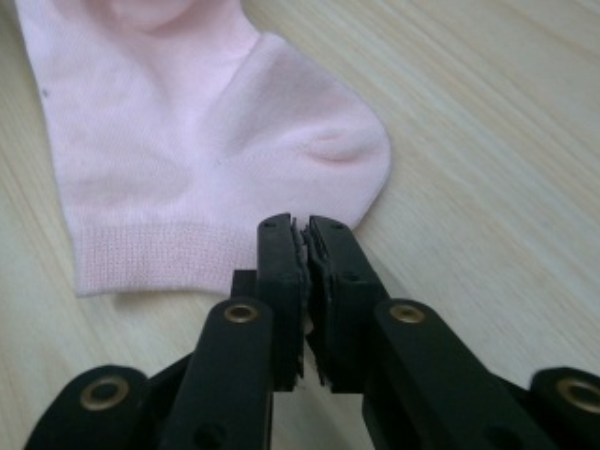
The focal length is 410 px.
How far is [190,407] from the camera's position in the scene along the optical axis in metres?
0.049

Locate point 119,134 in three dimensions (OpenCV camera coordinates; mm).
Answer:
(-53, -27, 114)

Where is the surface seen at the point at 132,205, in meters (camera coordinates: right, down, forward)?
(-0.044, -0.005, 0.104)

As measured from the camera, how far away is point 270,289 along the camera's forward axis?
7.5 centimetres

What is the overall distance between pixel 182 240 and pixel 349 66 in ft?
0.283

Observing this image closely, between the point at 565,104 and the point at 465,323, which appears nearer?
the point at 465,323

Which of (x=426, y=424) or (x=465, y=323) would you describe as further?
(x=465, y=323)

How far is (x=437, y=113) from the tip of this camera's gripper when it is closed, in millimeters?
65

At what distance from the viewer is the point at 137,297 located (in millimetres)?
103

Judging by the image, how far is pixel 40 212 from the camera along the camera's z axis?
12.7cm

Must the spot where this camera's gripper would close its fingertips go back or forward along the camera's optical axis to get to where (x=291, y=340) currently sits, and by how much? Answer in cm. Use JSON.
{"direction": "back", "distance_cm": 3.9}

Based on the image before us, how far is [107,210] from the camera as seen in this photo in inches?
4.01

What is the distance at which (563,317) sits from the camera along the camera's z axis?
112 mm

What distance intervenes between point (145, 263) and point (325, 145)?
0.056 m

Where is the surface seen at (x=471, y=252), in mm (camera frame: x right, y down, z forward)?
(48, 8, 118)

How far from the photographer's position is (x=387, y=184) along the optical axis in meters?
0.118

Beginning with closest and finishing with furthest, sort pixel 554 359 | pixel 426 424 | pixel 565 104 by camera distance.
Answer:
pixel 426 424 < pixel 554 359 < pixel 565 104

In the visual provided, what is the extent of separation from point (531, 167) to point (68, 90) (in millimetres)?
145

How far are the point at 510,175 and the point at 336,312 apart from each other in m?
0.082

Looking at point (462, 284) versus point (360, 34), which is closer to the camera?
point (462, 284)

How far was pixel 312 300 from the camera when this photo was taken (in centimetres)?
8.4

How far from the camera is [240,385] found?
53 millimetres

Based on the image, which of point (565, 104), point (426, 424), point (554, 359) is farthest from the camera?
point (565, 104)

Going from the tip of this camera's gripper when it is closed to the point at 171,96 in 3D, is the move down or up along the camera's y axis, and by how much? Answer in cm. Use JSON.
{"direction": "up", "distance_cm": 4.7}

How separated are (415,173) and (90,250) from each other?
0.308ft

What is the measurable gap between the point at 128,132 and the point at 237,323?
7.7 cm

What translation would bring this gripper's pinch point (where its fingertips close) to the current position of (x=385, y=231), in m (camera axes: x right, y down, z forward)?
(0.026, -0.005, 0.008)
